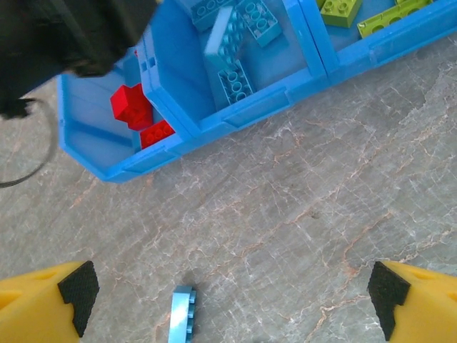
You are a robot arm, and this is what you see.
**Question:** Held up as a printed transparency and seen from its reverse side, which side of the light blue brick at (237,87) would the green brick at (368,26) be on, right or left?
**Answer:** left

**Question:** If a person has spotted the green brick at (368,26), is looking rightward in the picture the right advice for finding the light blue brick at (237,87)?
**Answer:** no

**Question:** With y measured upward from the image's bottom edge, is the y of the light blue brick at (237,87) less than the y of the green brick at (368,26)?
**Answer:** yes

